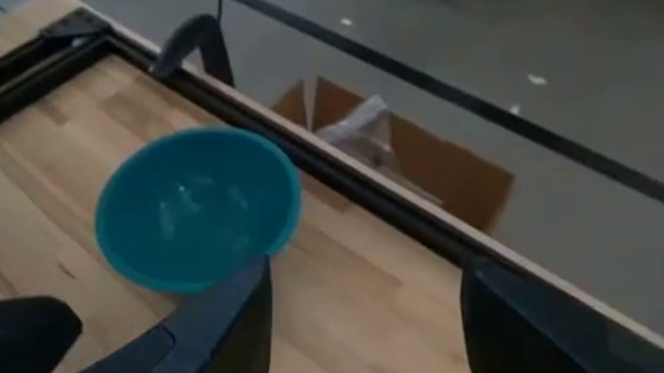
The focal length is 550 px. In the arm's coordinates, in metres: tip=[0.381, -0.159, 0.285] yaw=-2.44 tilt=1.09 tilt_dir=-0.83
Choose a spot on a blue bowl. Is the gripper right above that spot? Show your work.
Blue bowl: at (197, 212)
Going straight down, the gripper lands: below the image
Offset right in the image ≈ -0.128 m
Offset up in the image ≈ 0.228 m
Image right, in the arm's axes = (cos(yaw), sin(yaw)) = (cos(-2.44), sin(-2.44)) = (-0.764, -0.645)
Image up, in the arm's axes = (-sin(yaw), cos(yaw)) = (0.645, -0.764)
Move = offset right × image right + offset up × image up = -0.128 × (-0.764, -0.645) + 0.228 × (0.645, -0.764) = (0.245, -0.092) m
Target = tip + move = (0.381, -0.159) + (0.245, -0.092) = (0.626, -0.251) m
Length of the move = √(0.245² + (-0.092)²) = 0.262 m
Lined up (within 0.02 m)? 0.262 ≥ 0.02, so no
